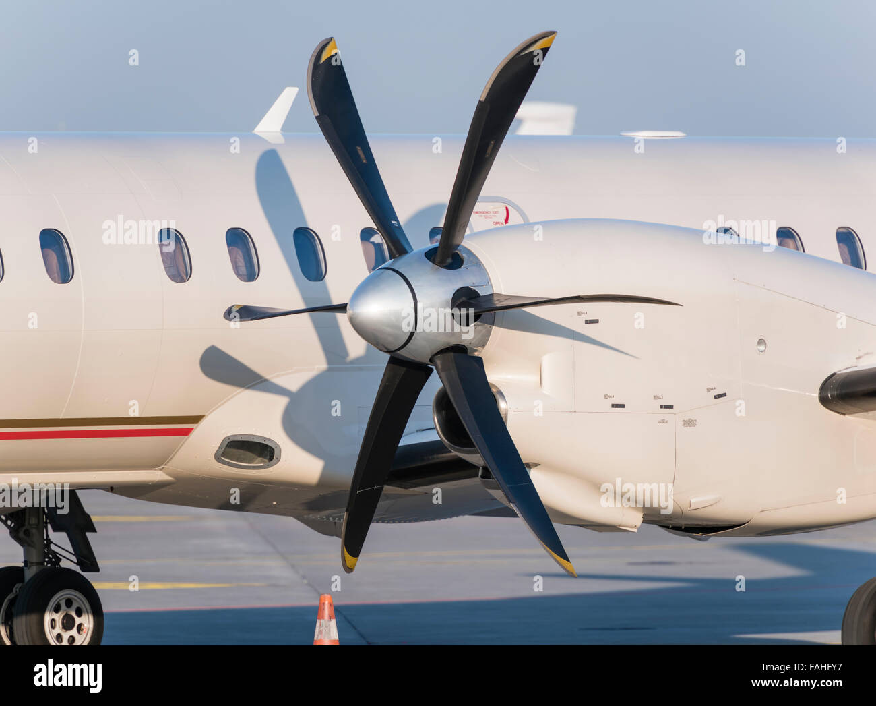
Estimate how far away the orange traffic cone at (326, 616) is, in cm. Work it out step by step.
Opposite edges: (325, 593), (326, 645)
Real size ≈ 37.1 cm
Size in pixels = √((326 − 325)² + (645 − 593)²) = 52 px
Focal length ≈ 2710 px
Distance from the camera = focal length × real size / size in pixels = 2710 × 37.1 / 52 = 1933.5 cm
